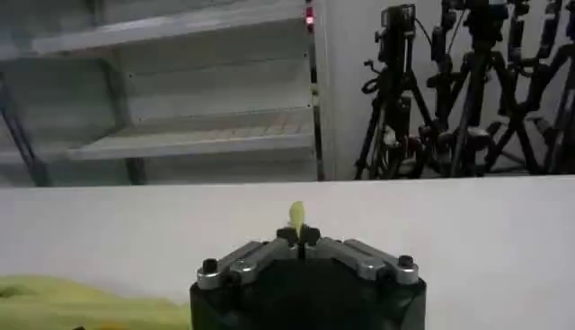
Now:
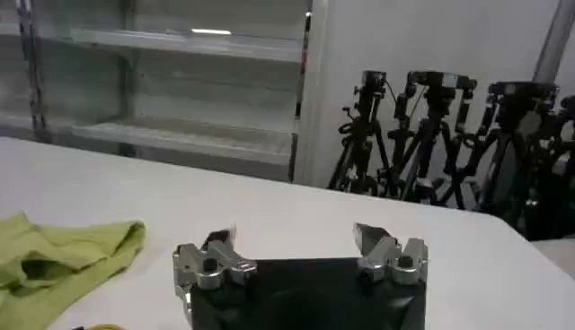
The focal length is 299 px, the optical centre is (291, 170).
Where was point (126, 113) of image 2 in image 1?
[123, 122]
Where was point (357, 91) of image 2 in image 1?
[378, 37]
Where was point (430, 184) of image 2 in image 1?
[485, 132]
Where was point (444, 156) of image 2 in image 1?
[498, 94]
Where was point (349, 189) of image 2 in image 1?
[386, 158]
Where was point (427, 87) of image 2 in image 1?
[466, 12]
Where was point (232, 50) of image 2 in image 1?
[222, 21]
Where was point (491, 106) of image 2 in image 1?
[553, 17]
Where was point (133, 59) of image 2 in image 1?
[115, 59]
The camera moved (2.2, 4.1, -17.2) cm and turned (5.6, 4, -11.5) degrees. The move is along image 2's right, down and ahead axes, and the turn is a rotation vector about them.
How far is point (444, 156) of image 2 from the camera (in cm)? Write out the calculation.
In image 1: (498, 94)
Lens distortion: small
Without the rotation = (498, 94) rotated by (-5.6, -4, 11.5) degrees = (474, 165)
Shift in x = 474 - 444 = 30 px
Pixels from centre = 474 - 291 = 183 px
Depth = (focal length * move right - pixels from centre * move ahead) / shift = (299 * 2.2 - 183 * (-17.2)) / 30 = (657.8 - (-3147.6)) / 30 = 3805.4 / 30 = 126.8 cm
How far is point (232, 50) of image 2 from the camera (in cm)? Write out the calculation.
In image 1: (222, 21)
Lens distortion: small
Without the rotation = (222, 21) rotated by (-5.6, -4, 11.5) degrees = (231, 42)
Shift in y = 42 - 50 = -8 px, too small to triangulate
Estimated depth: about 102.3 cm
